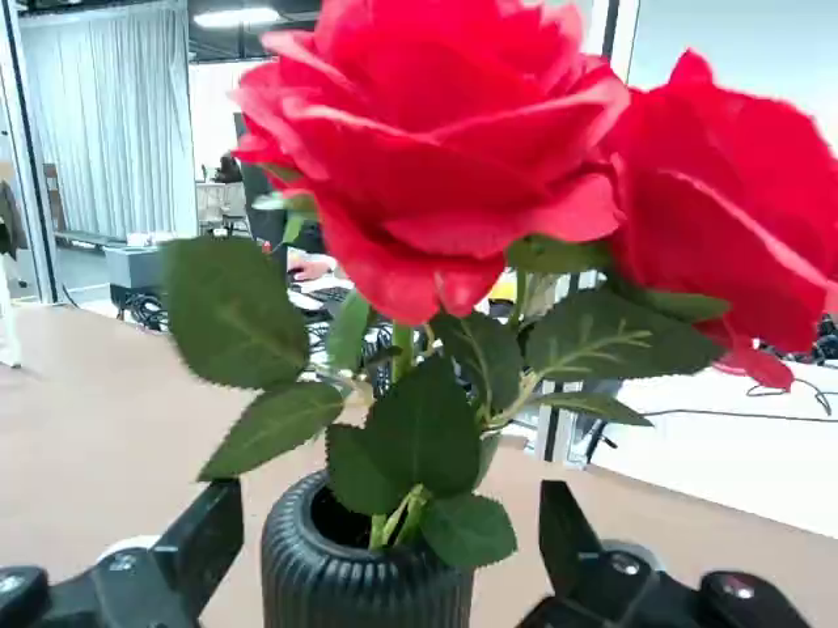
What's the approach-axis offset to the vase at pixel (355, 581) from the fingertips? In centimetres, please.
1.6 centimetres
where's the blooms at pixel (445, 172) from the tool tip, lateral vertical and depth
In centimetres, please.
right by 1.4 centimetres, up by 8.8 centimetres, back by 3.6 centimetres
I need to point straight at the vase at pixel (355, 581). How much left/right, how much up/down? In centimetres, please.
left by 1.5 centimetres, down by 4.3 centimetres
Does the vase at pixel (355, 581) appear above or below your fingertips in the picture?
below
